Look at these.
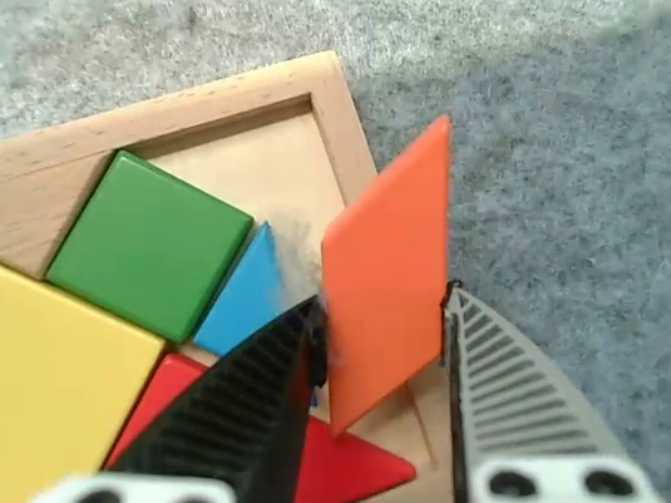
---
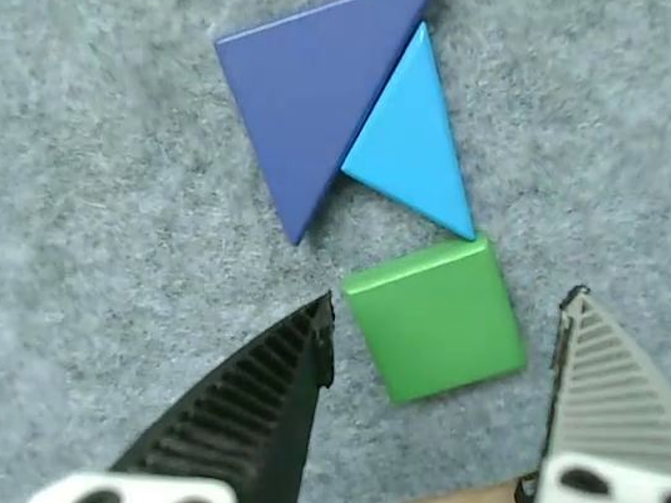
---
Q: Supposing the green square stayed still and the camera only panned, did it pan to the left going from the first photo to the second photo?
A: Yes
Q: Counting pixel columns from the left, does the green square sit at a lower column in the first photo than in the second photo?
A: Yes
